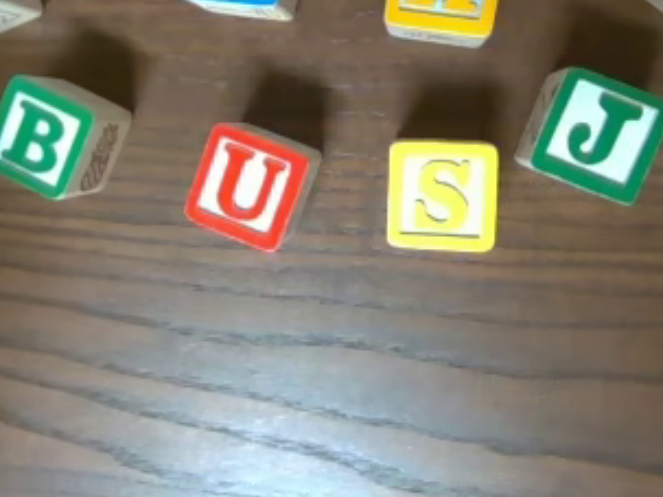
From the viewpoint of someone facing the lens, which side is the green-topped cube near (594, 134) on when compared to the yellow cube near (443, 174), left or right? Left
Suppose a straight sweep across the picture passes the green-topped cube near (594, 134) and then the yellow cube near (443, 174). Does it end on the right or left side? Left
